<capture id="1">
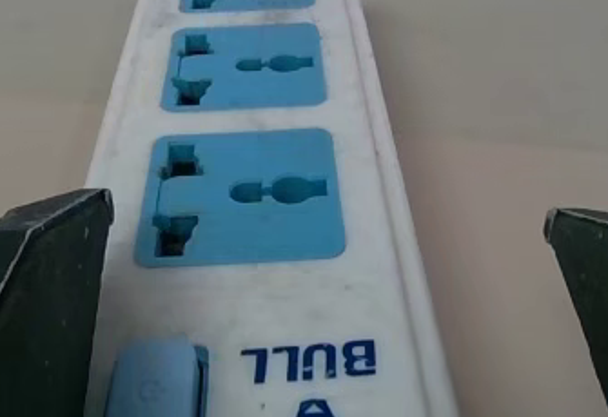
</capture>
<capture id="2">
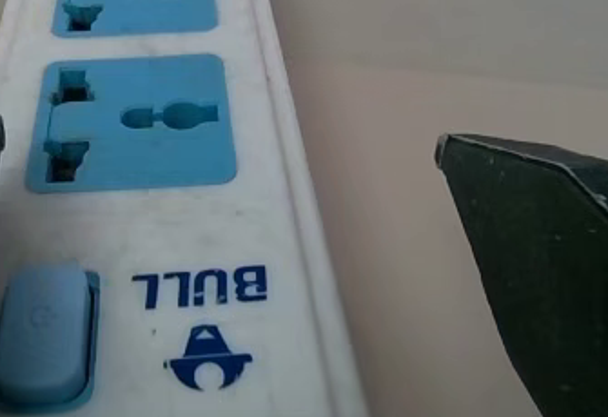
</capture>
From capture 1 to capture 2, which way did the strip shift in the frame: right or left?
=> left
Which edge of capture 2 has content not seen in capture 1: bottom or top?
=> bottom
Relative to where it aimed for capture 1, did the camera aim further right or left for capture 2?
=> right
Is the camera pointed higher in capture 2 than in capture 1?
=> no
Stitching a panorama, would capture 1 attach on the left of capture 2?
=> yes
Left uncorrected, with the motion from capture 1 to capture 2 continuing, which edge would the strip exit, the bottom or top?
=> top
